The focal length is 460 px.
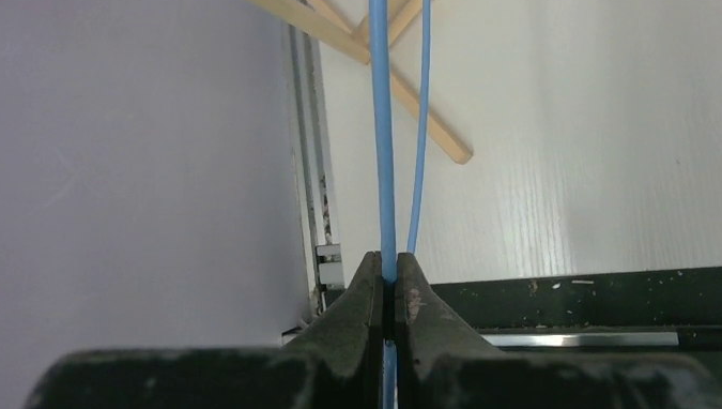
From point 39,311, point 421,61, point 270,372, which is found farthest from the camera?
point 421,61

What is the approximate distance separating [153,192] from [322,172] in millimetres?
171

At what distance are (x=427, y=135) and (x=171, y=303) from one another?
0.258 meters

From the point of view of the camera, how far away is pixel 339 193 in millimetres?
466

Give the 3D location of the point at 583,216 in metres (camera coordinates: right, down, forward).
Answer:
(0.177, 0.010, 0.354)

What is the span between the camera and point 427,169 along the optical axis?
1.372 feet

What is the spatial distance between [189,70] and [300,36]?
0.445 feet

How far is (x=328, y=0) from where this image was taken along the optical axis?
467 millimetres

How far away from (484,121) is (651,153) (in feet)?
0.435

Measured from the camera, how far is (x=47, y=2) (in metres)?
0.331

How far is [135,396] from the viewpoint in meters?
0.033

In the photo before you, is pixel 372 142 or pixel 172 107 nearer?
pixel 172 107

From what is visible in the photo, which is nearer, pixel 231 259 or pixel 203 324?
pixel 203 324

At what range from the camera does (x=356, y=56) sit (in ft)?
1.324

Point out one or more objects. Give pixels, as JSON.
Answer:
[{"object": "wire", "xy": [384, 102]}]

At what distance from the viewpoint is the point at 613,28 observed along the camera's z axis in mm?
340

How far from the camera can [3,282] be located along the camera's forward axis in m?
0.289

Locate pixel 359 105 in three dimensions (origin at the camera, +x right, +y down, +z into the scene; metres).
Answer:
(0.000, -0.096, 0.451)
